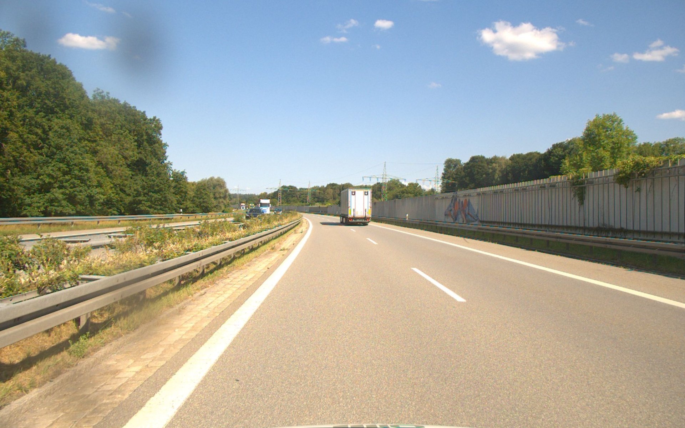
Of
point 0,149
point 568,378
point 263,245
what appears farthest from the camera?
point 0,149

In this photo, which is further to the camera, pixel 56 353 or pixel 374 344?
pixel 374 344

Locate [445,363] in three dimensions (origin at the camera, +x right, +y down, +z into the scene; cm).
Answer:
(99, 149, 589)

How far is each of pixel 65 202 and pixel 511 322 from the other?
65.5 meters

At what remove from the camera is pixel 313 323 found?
794 centimetres

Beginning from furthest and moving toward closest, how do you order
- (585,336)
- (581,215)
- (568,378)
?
(581,215), (585,336), (568,378)

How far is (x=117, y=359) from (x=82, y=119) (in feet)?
264

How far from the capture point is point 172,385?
198 inches

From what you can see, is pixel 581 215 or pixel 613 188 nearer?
pixel 613 188

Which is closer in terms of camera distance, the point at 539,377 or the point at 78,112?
the point at 539,377

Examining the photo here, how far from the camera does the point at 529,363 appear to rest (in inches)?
232

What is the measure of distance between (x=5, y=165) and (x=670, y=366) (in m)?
76.8

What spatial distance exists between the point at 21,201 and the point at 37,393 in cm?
8205

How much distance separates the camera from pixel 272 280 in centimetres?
1267

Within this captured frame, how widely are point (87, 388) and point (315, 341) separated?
2.65 metres

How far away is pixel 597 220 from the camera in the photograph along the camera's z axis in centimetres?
2356

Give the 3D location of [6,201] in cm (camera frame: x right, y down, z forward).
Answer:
(-4536, -117, 7655)

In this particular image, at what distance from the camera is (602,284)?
12.2 metres

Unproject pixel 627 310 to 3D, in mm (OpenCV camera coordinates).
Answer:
(4378, 1490, 9038)

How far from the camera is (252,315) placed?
8.50 m

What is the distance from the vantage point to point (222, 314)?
8.51m

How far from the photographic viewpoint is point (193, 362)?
5.86 metres

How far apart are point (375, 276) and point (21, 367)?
361 inches
